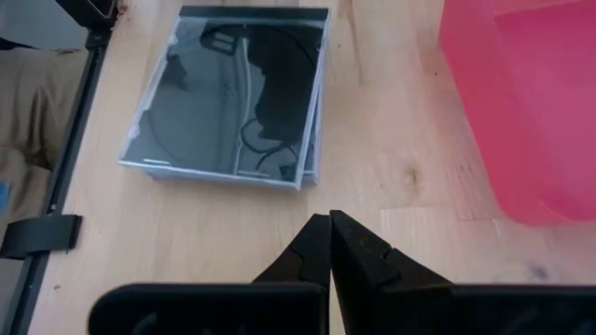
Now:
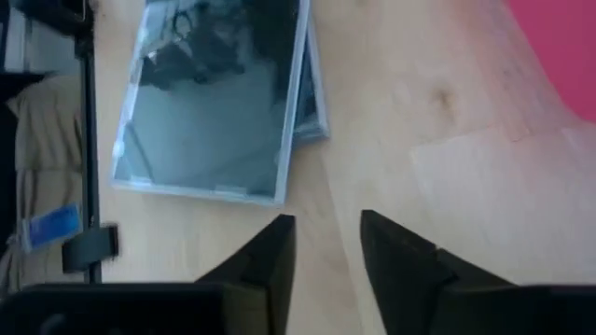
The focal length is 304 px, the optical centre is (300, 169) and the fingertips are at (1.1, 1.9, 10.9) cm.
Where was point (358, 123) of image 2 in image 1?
[343, 178]
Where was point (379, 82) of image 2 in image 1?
[365, 149]
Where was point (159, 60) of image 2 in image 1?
[184, 63]
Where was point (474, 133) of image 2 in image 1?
[431, 208]
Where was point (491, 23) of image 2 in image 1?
[455, 127]
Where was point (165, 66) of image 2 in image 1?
[188, 69]
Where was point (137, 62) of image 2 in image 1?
[162, 60]
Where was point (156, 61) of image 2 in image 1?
[180, 62]
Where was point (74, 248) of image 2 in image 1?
[21, 232]
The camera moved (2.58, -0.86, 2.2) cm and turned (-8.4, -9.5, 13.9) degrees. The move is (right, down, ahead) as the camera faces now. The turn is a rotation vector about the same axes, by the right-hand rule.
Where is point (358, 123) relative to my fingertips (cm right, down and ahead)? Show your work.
Same point in image 1: (343, 178)
Lens distortion: small
Corrected for the turn = (343, 178) rotated by (8.4, 9.5, -13.9) degrees = (392, 116)
Shift in x = 392 - 358 = 34 px
Pixels from centre = 392 - 300 = 92 px
Depth = (focal length × move right - pixels from centre × move ahead) / shift = (304 × 2.58 - 92 × 2.2) / 34 = (784.32 - 202.4) / 34 = 581.92 / 34 = 17.1 cm
Right of the camera = (x - centre x) × depth / focal length = (358 - 300) × 17.1 / 304 = 3.3 cm
Down from the camera = (y - centre y) × depth / focal length = (123 - 169) × 17.1 / 304 = -2.6 cm
From the fingertips = (right, down, depth) - fingertips = (3.3, -2.6, 17.1) - (1.1, 1.9, 10.9) = (2.2, -4.5, 6.2) cm
Between the fingers? no
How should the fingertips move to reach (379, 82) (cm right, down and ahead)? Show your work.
Same point in image 1: (365, 149)
Lens distortion: small
Corrected for the turn = (365, 149) rotated by (8.4, 9.5, -13.9) degrees = (409, 79)
Shift in x = 409 - 379 = 30 px
Pixels from centre = 409 - 300 = 109 px
Depth = (focal length × move right - pixels from centre × move ahead) / shift = (304 × 2.58 - 109 × 2.2) / 30 = (784.32 - 239.8) / 30 = 544.52 / 30 = 18.2 cm
Right of the camera = (x - centre x) × depth / focal length = (379 - 300) × 18.2 / 304 = 4.7 cm
Down from the camera = (y - centre y) × depth / focal length = (82 - 169) × 18.2 / 304 = -5.2 cm
From the fingertips = (right, down, depth) - fingertips = (4.7, -5.2, 18.2) - (1.1, 1.9, 10.9) = (3.6, -7.1, 7.3) cm
Between the fingers? no
